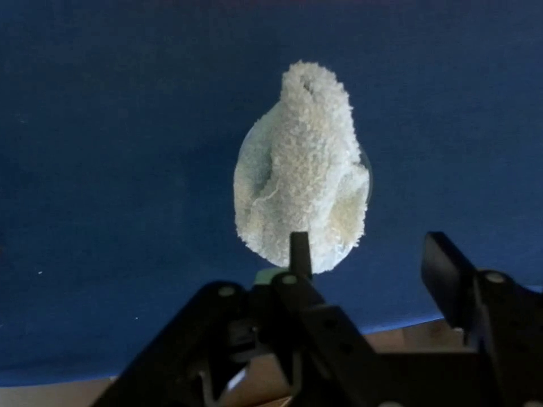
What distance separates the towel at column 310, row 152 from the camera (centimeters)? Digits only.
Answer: 20.1
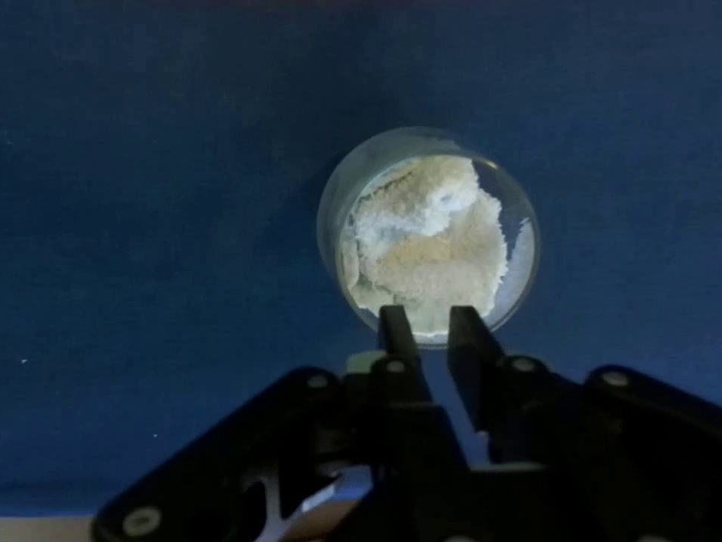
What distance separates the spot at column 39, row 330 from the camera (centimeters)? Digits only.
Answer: 31.1
